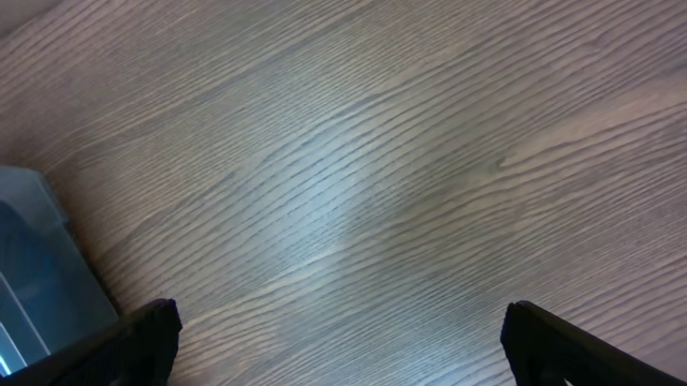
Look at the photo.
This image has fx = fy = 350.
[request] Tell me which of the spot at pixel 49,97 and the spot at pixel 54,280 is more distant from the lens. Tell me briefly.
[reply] The spot at pixel 49,97 is further.
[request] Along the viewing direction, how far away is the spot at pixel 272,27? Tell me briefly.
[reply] 0.363 meters or so.
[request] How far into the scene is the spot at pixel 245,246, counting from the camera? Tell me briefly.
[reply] I'd estimate 0.368 meters.
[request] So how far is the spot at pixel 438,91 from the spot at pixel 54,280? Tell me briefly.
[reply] ~0.417 meters
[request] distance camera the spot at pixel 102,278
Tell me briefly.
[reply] Looks like 0.379 meters.
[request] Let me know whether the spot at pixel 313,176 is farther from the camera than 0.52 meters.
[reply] Nope.
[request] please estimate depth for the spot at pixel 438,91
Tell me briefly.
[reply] The spot at pixel 438,91 sits about 0.353 meters away.
